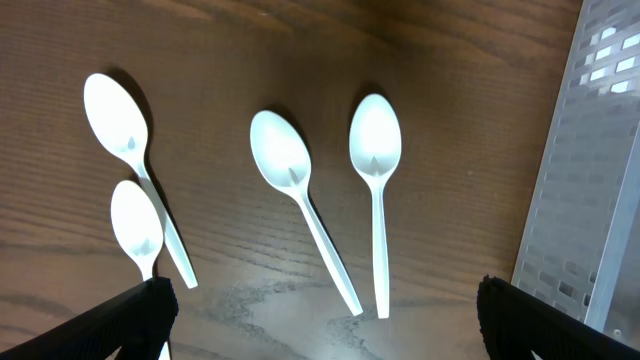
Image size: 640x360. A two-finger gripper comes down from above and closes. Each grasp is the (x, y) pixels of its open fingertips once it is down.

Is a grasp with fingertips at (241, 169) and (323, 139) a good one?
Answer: Yes

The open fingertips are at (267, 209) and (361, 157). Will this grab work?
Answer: No

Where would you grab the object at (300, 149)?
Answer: [[246, 172], [320, 142]]

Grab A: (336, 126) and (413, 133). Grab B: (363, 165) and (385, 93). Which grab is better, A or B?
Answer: A

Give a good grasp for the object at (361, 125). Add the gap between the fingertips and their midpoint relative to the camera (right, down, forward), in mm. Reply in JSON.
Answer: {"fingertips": [[335, 146], [412, 145]], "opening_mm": 57, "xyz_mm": [37, -26, 240]}

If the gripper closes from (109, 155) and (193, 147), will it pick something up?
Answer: No

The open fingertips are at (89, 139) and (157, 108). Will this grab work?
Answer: Yes

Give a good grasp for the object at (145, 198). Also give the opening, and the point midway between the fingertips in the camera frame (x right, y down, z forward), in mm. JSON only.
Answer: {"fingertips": [[84, 145], [168, 119]], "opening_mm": 66, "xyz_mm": [-145, -36, 238]}

